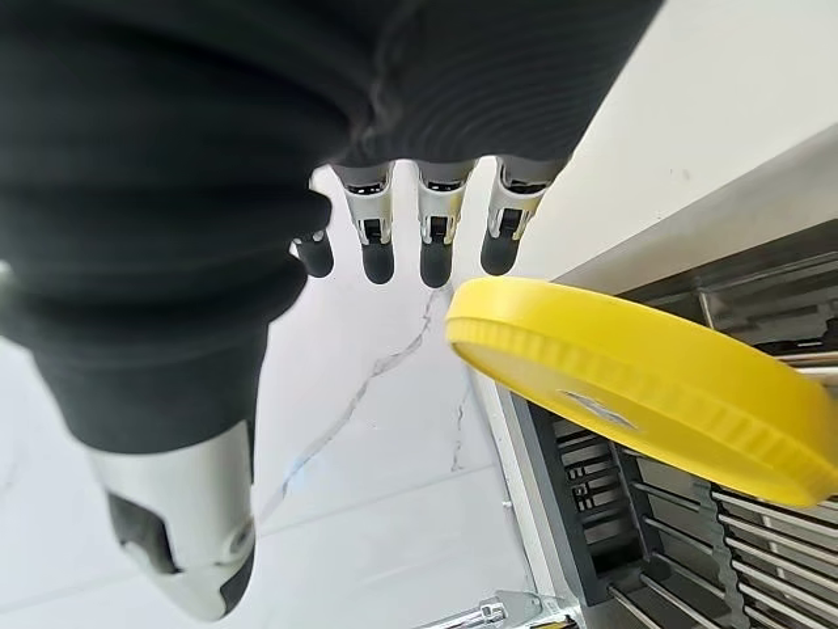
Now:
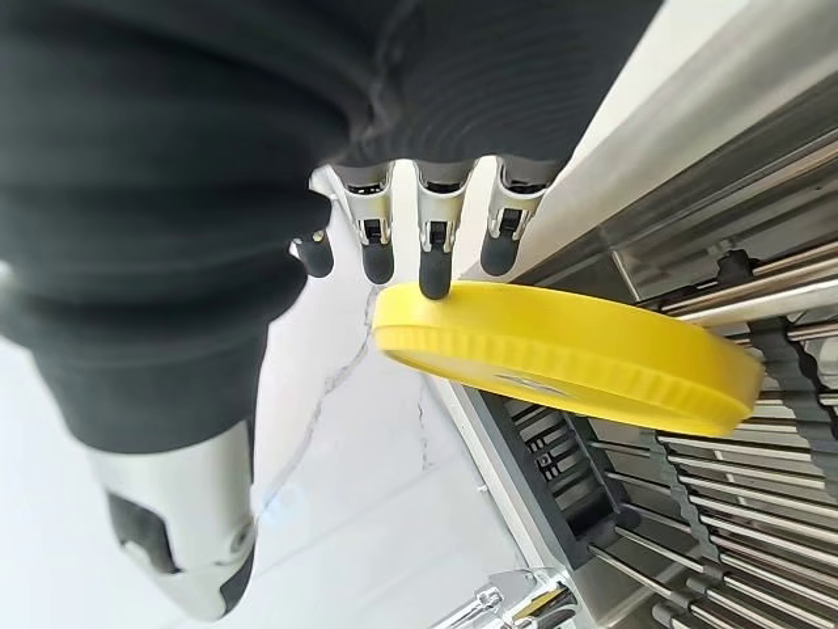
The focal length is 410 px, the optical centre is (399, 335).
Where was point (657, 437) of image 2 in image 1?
[712, 492]
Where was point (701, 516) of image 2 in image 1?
[740, 584]
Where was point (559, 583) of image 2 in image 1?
[568, 617]
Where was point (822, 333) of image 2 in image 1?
out of view
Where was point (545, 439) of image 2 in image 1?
[586, 469]
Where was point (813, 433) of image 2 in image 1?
out of view
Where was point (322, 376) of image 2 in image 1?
[372, 359]
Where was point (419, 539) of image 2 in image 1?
[433, 538]
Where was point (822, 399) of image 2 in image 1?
out of view
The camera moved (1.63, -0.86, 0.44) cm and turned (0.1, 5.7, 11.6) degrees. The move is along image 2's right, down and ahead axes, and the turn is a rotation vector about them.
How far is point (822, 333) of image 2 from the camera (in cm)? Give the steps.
In image 1: out of view, so can't triangulate
Depth ~ 18.3 cm
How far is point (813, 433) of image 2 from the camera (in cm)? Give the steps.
In image 1: out of view, so can't triangulate
Depth ~ 20.6 cm
